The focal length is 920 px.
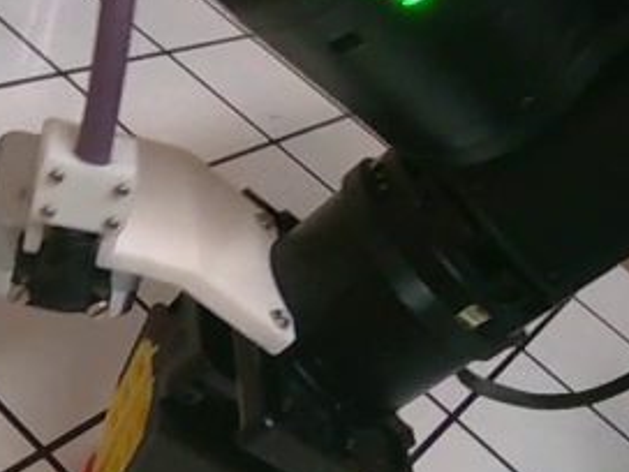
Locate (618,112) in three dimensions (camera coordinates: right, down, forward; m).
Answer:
(0.060, -0.024, 0.198)

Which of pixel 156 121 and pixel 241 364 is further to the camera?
pixel 156 121

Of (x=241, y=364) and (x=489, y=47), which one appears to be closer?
(x=489, y=47)

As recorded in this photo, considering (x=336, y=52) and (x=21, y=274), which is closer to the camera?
(x=336, y=52)

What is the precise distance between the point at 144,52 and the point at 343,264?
425 millimetres

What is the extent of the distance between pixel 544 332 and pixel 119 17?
1.501ft

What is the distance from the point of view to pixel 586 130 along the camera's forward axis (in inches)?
7.90

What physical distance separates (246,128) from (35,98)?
142 mm

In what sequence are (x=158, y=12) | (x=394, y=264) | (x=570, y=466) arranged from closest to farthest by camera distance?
(x=394, y=264) < (x=570, y=466) < (x=158, y=12)

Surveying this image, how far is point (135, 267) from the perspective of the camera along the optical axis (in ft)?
0.679

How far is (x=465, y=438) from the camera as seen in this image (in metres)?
0.465

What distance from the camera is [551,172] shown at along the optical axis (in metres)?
0.205

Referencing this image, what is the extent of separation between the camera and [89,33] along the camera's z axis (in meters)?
0.598

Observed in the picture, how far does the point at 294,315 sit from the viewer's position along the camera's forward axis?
231 millimetres

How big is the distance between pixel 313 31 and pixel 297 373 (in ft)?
0.307

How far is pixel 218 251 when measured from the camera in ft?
0.733

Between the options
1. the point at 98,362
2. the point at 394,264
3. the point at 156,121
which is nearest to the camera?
the point at 394,264

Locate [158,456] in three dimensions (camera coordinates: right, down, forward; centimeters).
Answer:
(-4.1, 5.8, 23.6)

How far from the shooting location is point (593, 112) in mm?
199

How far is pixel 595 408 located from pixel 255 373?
376 mm

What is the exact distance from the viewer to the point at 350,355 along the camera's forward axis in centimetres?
22.9

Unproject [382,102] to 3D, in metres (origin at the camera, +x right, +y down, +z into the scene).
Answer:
(0.012, -0.024, 0.180)

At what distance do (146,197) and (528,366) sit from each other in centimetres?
38.0
